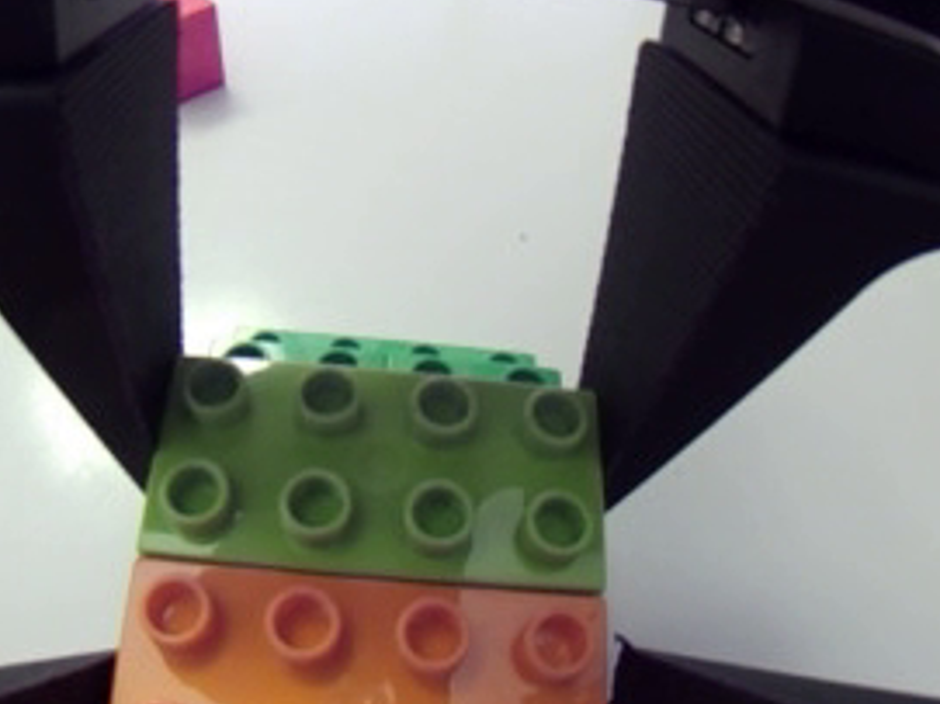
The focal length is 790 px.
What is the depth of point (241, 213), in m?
0.201
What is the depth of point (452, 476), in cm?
10.7
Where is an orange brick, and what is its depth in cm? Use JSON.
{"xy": [362, 691], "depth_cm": 9.3}
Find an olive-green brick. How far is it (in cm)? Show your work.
Pixel: (372, 494)
Endpoints: (153, 456), (603, 491)
Apparent size = √((603 - 153)² + (491 - 456)²) = 451 px
Real size ≈ 6.2 cm
Distance = focal length · real size / apparent size = 790 · 6.2 / 451 = 10.9 cm
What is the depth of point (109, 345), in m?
0.088
